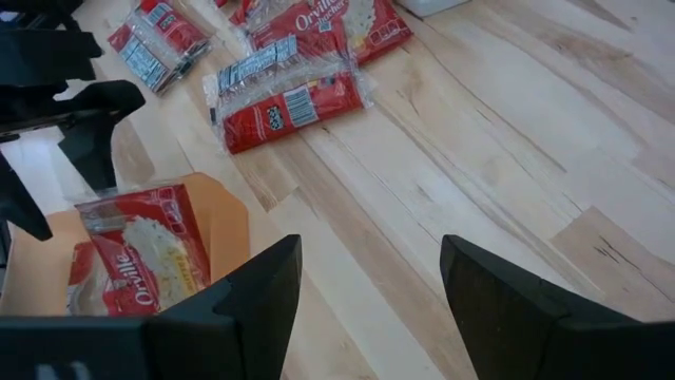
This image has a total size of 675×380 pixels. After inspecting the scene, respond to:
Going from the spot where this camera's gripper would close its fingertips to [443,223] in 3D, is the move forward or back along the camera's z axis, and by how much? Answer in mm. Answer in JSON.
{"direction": "forward", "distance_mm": 186}

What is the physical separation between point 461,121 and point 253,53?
24.4cm

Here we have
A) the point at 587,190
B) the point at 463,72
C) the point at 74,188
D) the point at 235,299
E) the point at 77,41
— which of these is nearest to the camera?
the point at 235,299

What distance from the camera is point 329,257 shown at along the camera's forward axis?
317mm

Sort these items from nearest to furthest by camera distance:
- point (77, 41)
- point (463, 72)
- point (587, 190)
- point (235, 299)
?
1. point (235, 299)
2. point (77, 41)
3. point (587, 190)
4. point (463, 72)

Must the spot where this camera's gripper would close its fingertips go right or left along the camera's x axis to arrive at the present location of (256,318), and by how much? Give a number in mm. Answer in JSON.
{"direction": "left", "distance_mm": 27}

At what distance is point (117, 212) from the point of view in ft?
0.910

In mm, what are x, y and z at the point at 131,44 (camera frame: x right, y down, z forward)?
(-300, -211, 484)

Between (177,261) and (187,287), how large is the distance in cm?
2.3

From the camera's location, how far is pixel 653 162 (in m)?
0.261

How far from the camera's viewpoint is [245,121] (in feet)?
1.204

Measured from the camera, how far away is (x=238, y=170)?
0.378m

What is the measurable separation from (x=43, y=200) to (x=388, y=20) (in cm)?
50.9

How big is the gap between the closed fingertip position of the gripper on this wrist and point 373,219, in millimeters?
207

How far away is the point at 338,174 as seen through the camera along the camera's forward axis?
0.339 m

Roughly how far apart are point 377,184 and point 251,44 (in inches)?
9.50

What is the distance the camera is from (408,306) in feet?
0.933

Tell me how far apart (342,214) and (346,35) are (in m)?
0.191

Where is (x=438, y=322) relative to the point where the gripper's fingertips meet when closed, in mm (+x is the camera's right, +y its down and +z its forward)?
(67, 85, 165)

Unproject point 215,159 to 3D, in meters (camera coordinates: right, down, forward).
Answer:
(-0.144, -0.038, 0.393)

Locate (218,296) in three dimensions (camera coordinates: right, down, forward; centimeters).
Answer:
(-2.4, 2.0, 6.6)

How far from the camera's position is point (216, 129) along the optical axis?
0.402m

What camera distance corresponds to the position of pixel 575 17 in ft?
1.022

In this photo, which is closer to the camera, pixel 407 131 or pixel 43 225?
pixel 43 225

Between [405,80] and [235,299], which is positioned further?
[405,80]

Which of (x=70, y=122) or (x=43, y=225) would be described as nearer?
(x=43, y=225)

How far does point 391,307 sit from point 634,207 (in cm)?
20.0
